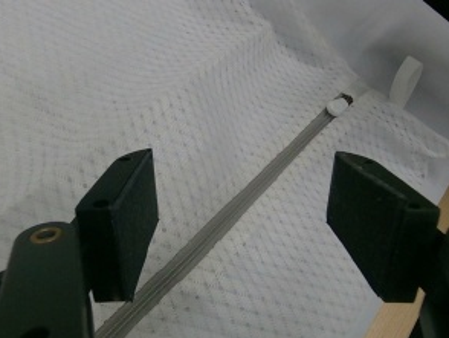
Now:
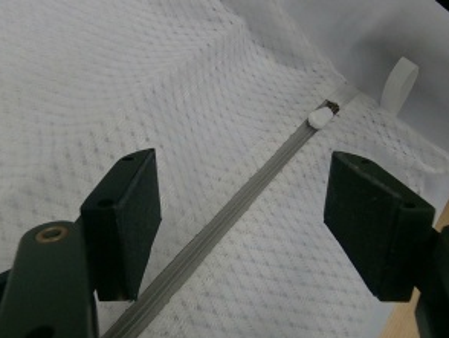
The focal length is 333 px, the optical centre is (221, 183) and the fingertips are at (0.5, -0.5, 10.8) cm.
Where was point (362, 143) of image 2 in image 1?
[373, 129]
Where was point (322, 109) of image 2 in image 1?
[339, 99]
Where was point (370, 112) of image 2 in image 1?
[380, 104]
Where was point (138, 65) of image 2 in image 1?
[179, 61]
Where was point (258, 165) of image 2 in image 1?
[282, 147]
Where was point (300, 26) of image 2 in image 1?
[319, 31]
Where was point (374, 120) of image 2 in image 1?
[384, 110]
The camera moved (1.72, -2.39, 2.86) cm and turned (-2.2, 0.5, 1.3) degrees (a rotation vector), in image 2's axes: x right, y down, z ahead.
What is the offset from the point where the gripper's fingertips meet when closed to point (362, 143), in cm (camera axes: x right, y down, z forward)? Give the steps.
Match in image 1: (373, 129)
Lens distortion: small
Without the rotation = (373, 129) rotated by (2.2, -0.5, -1.3) degrees = (369, 113)
Shift in y = 113 - 143 = -30 px
Pixels from centre = 113 - 183 = -70 px
Depth = (focal length * move down - pixels from centre * move ahead) / shift = (333 * (-2.39) - (-70) * 2.86) / (-30) = (-795.87 - (-200.2)) / (-30) = -595.67 / (-30) = 19.9 cm
Right of the camera = (x - centre x) * depth / focal length = (362 - 221) * 19.9 / 333 = 8.4 cm
Down from the camera = (y - centre y) * depth / focal length = (143 - 183) * 19.9 / 333 = -2.4 cm
Offset = (right, down, depth) - fingertips = (8.4, -2.4, 19.9) - (0.5, -0.5, 10.8) = (7.9, -1.9, 9.1) cm
If I closed now, would that point be between the fingertips? no
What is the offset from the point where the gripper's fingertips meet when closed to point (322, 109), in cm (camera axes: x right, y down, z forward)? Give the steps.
Match in image 1: (339, 99)
Lens distortion: small
Without the rotation = (339, 99) rotated by (2.2, -0.5, -1.3) degrees = (335, 83)
Shift in y = 83 - 109 = -26 px
Pixels from centre = 83 - 183 = -100 px
Depth = (focal length * move down - pixels from centre * move ahead) / shift = (333 * (-2.39) - (-100) * 2.86) / (-26) = (-795.87 - (-286)) / (-26) = -509.87 / (-26) = 19.6 cm
Right of the camera = (x - centre x) * depth / focal length = (322 - 221) * 19.6 / 333 = 5.9 cm
Down from the camera = (y - centre y) * depth / focal length = (109 - 183) * 19.6 / 333 = -4.4 cm
Offset = (right, down, depth) - fingertips = (5.9, -4.4, 19.6) - (0.5, -0.5, 10.8) = (5.4, -3.9, 8.8) cm
If I closed now, would that point be between the fingertips? no
